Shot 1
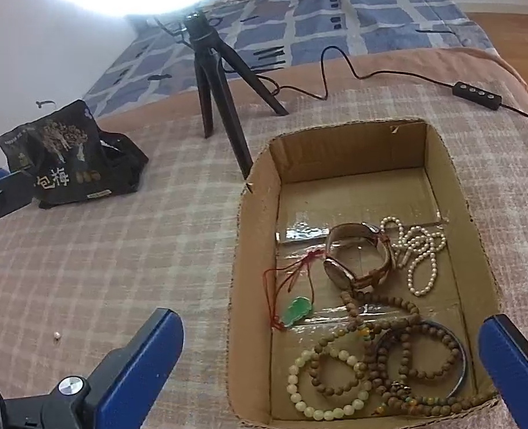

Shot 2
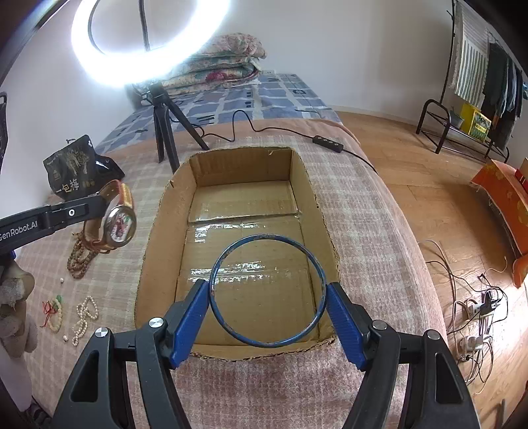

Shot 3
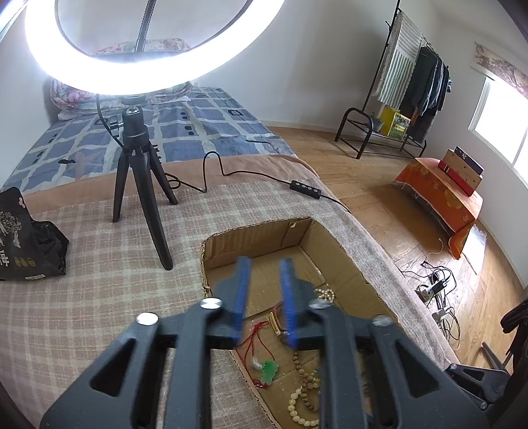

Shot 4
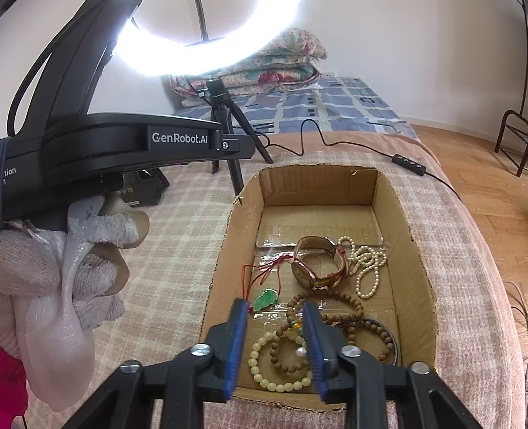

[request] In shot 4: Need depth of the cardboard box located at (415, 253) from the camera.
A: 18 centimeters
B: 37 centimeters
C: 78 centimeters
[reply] A
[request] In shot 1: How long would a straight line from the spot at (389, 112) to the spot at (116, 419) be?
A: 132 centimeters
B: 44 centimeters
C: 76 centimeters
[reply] B
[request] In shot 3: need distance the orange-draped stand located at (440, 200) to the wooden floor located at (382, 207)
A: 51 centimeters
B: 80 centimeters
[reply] A
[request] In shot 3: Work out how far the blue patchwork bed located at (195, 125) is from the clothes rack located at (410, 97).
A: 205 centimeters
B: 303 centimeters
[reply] A
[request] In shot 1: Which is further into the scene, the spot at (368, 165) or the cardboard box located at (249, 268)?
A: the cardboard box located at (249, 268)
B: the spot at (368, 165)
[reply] B
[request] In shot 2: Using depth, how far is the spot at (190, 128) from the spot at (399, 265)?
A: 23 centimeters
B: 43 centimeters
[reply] B
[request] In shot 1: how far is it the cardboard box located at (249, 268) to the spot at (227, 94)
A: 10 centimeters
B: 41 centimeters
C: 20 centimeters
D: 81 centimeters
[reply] C
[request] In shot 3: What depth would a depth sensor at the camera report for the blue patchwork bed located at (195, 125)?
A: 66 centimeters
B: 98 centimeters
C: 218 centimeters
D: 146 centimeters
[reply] A
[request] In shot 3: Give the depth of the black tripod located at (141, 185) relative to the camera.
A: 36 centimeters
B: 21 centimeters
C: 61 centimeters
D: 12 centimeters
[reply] B
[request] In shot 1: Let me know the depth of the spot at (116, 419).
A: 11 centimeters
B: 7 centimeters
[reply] B
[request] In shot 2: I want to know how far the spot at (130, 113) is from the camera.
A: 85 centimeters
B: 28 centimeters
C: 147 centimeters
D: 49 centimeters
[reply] A
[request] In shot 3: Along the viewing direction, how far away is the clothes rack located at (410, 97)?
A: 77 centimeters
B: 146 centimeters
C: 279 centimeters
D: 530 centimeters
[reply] B
